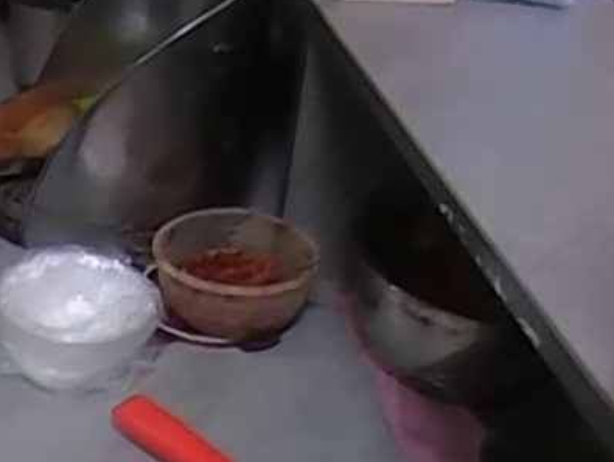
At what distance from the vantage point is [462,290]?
1010 millimetres

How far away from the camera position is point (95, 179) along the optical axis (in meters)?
0.993

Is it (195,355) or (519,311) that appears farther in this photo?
(195,355)

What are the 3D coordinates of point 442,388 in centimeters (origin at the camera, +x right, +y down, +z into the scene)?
(13.2, 15.3, 87.5)

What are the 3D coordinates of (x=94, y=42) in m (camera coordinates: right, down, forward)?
(-0.274, -0.242, 1.145)

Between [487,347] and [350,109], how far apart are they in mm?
257

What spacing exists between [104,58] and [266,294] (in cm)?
42.3

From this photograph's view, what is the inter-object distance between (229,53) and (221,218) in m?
0.178

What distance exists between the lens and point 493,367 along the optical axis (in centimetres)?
81.4

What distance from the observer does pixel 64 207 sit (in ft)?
3.343

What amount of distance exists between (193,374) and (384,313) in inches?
7.84

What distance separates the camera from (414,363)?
2.938 feet

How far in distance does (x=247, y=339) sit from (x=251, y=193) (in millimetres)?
272

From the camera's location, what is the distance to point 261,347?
0.922 metres

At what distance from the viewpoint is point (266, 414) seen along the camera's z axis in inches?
33.77

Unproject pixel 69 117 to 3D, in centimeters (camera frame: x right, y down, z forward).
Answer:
(-28.7, -13.7, 107.4)

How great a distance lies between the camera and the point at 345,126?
89.2cm

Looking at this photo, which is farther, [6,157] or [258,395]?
[6,157]

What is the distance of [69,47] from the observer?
1179mm

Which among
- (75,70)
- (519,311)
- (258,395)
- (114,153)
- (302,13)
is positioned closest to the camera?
(519,311)

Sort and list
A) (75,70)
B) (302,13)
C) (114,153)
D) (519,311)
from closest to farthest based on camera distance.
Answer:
(519,311)
(302,13)
(114,153)
(75,70)

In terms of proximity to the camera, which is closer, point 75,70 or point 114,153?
point 114,153

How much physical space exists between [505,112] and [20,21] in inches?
25.59
